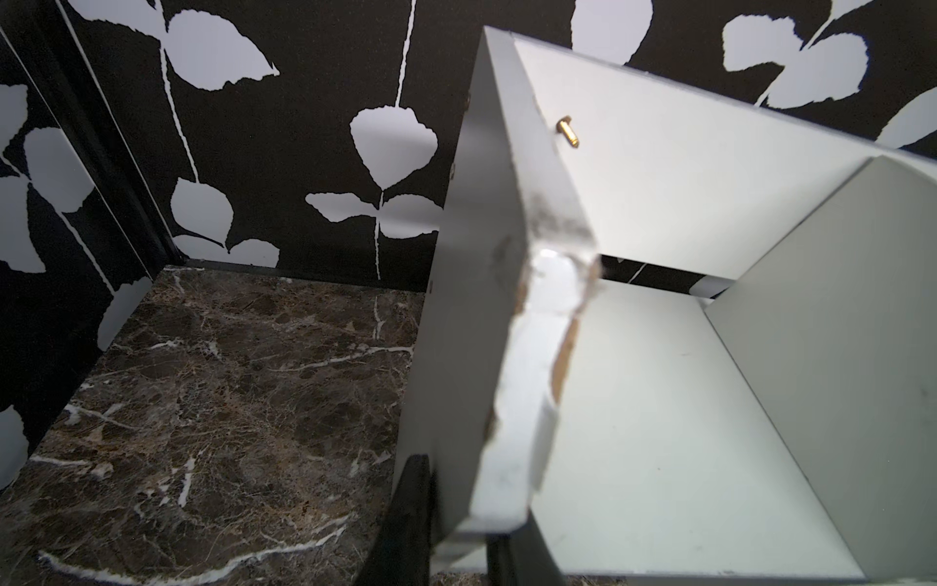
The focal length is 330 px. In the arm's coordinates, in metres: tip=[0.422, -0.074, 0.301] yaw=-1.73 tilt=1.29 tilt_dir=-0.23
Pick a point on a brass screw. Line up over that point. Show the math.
Brass screw: at (564, 129)
Where the gripper would land: (460, 470)
Offset right in the image ≈ 0.032 m
Offset up in the image ≈ 0.111 m
Image right, in the arm's axes = (cos(yaw), sin(yaw)) = (cos(-1.73), sin(-1.73)) = (-0.159, -0.987)
Image up, in the arm's axes = (-sin(yaw), cos(yaw)) = (0.987, -0.159)
Move = offset right × image right + offset up × image up = 0.032 × (-0.159, -0.987) + 0.111 × (0.987, -0.159) = (0.104, -0.049) m
Goal = tip + move = (0.422, -0.074) + (0.104, -0.049) = (0.526, -0.123) m
Distance to move = √(0.104² + (-0.049)²) = 0.115 m
Lined up before moving (within 0.02 m)? 0.115 ≥ 0.02, so no
